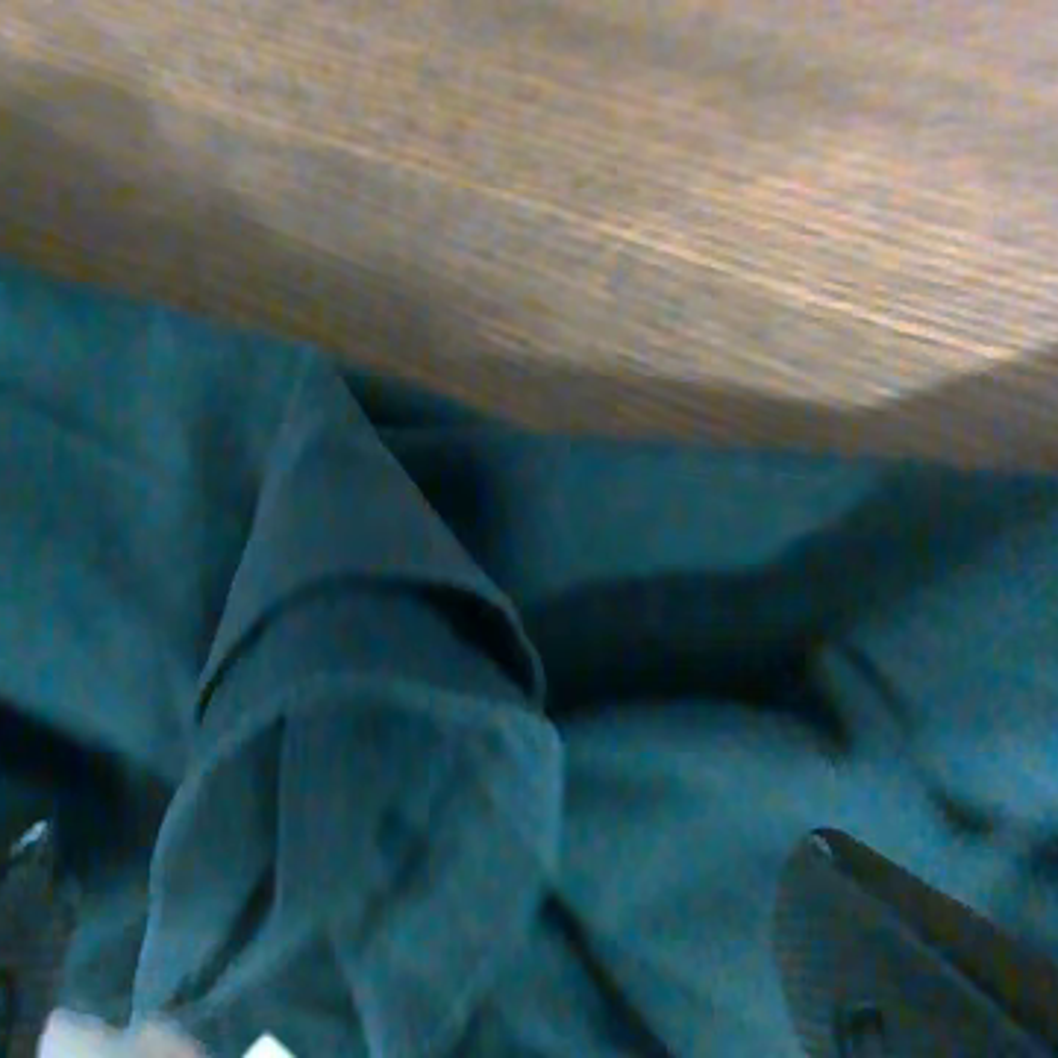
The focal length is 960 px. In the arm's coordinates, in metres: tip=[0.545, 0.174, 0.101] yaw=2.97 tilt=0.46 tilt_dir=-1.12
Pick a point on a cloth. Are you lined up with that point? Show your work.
Cloth: at (433, 680)
Going straight down, the gripper lands at: (513, 739)
Gap right in the picture ≈ -0.006 m
Gap up in the picture ≈ 0.013 m
Picture right, in the arm's axes = (cos(yaw), sin(yaw)) = (cos(2.97), sin(2.97)) = (-0.985, 0.171)
Picture up, in the arm's axes = (-sin(yaw), cos(yaw)) = (-0.171, -0.985)
Move = gap right · picture right + gap up · picture up = -0.006 · (-0.985, 0.171) + 0.013 · (-0.171, -0.985) = (0.004, -0.014) m
Goal = tip + move = (0.545, 0.174) + (0.004, -0.014) = (0.549, 0.160) m
Length of the move = √(0.004² + (-0.014)²) = 0.015 m
Lined up (within 0.02 m)? 0.015 < 0.02, so yes
